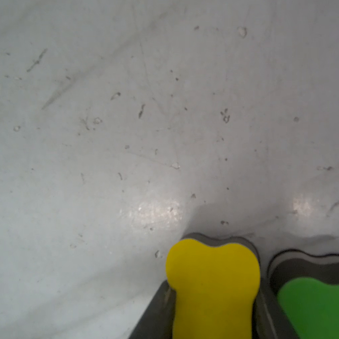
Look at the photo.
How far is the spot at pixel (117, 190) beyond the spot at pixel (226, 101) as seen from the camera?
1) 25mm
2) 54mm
1
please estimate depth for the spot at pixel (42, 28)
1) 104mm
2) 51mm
1
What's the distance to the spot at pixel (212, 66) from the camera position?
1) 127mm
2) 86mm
2
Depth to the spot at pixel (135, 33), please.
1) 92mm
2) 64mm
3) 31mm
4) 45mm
1
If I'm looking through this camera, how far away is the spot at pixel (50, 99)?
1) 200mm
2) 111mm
2
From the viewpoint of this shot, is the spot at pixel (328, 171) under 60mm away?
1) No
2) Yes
1
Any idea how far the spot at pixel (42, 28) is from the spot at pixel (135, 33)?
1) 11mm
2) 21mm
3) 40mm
3
